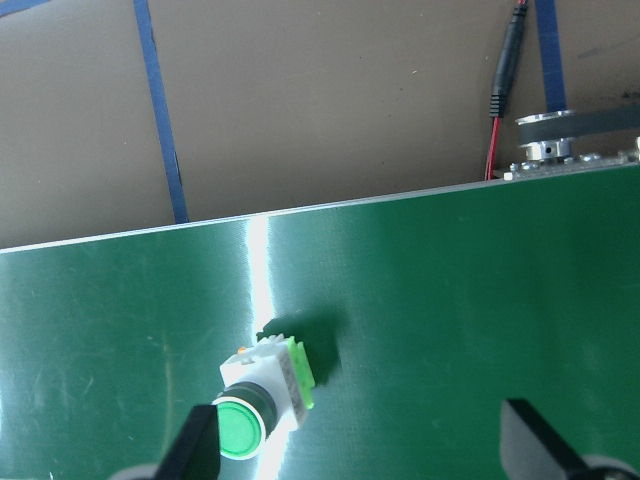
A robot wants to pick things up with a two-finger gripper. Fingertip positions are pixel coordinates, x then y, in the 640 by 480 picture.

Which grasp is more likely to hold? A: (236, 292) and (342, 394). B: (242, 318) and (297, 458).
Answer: B

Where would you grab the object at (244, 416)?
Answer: [[213, 342], [322, 434]]

